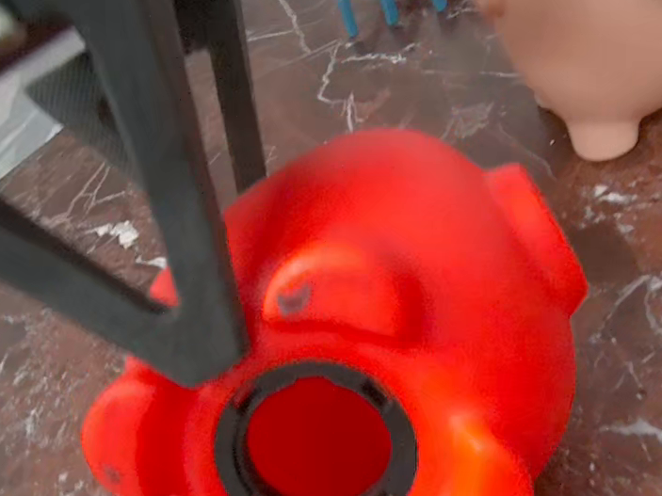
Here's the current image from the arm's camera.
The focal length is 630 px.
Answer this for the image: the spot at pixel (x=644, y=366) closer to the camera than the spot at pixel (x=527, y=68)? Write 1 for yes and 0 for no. 1
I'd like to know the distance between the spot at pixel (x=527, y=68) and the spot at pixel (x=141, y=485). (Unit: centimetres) roughly 20.7 cm
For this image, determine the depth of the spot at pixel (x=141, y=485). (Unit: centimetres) roughly 13.9 cm
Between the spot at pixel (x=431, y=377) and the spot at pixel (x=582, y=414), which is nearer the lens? the spot at pixel (x=431, y=377)
